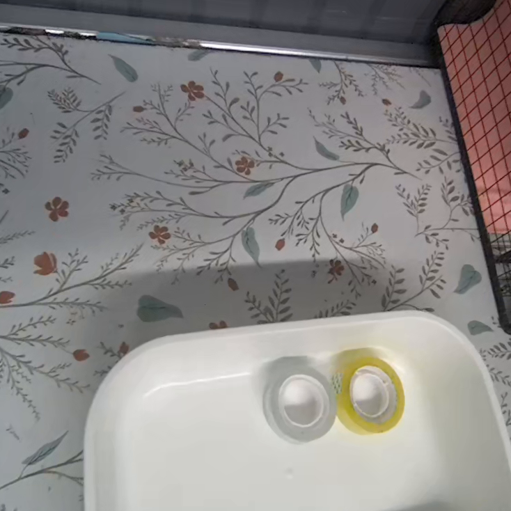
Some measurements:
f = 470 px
What's the grasp width for the yellow roll at x=371, y=398? (Unit: centimeters)
4.9 cm
Give me the range from the camera to the yellow roll at x=371, y=398. (Unit: centimeters)
33.2 cm
